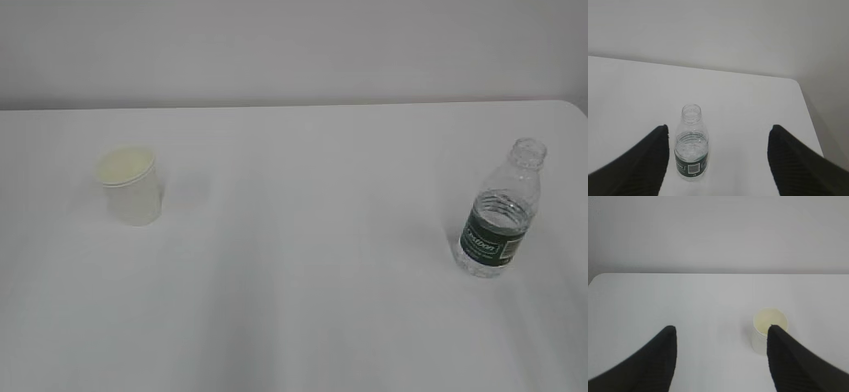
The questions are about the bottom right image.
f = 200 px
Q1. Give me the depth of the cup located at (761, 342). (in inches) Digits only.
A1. 15.5

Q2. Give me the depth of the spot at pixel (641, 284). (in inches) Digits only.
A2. 23.2

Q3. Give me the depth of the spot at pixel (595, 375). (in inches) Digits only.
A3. 15.5

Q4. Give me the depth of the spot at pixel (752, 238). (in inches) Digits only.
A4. 22.3

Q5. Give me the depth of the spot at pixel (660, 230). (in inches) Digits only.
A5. 21.7

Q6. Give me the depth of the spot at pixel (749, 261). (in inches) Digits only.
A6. 24.8

